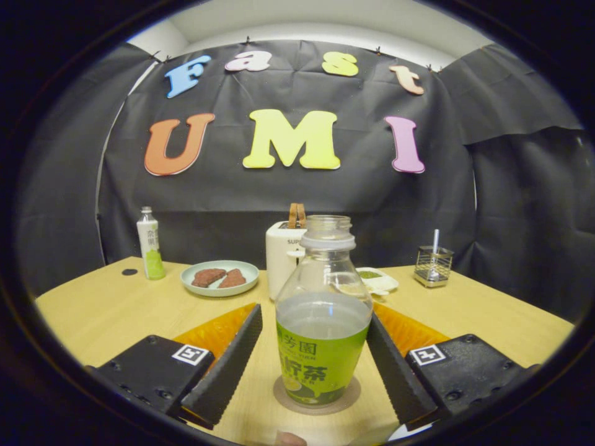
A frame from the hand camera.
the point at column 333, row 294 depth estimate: 10.2 centimetres.
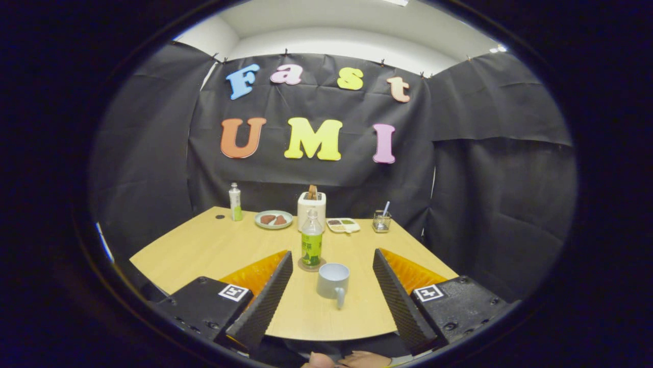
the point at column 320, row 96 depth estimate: 91.5 centimetres.
